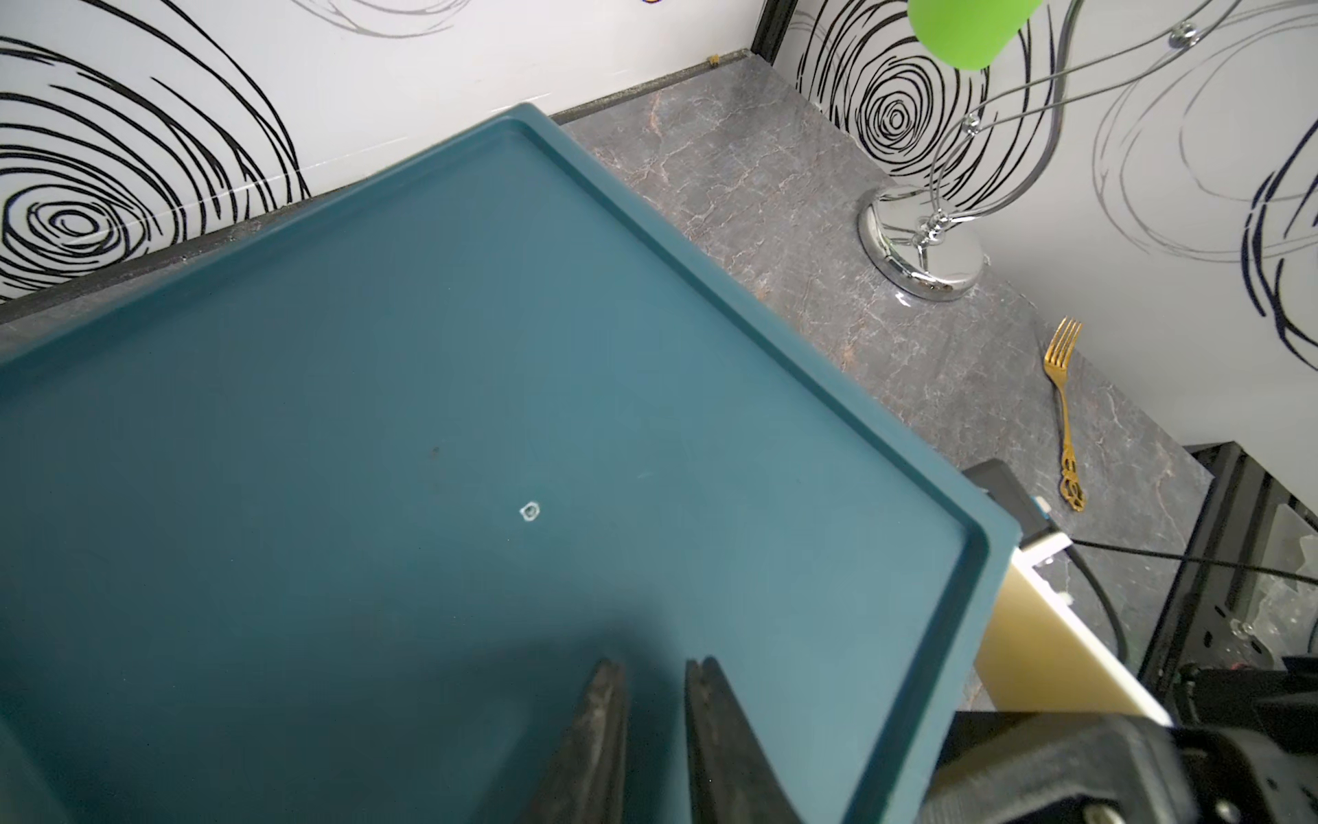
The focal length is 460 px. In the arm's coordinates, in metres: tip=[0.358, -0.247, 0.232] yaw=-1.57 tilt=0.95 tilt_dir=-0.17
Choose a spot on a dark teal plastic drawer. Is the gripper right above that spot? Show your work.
Dark teal plastic drawer: at (299, 633)
Where the gripper would land: (653, 677)
Error right in the image ≈ -0.073 m
Error up in the image ≈ 0.008 m
Image right, in the arm's axes = (cos(yaw), sin(yaw)) = (cos(-1.57), sin(-1.57)) = (0.001, -1.000)
Image up, in the arm's axes = (-sin(yaw), cos(yaw)) = (1.000, 0.001)
Move = error right × image right + error up × image up = -0.073 × (0.001, -1.000) + 0.008 × (1.000, 0.001) = (0.008, 0.073) m
Goal = tip + move = (0.358, -0.247) + (0.008, 0.073) = (0.366, -0.174) m
Length of the move = √(0.008² + 0.073²) = 0.073 m
Lined up (within 0.02 m)? 0.073 ≥ 0.02, so no
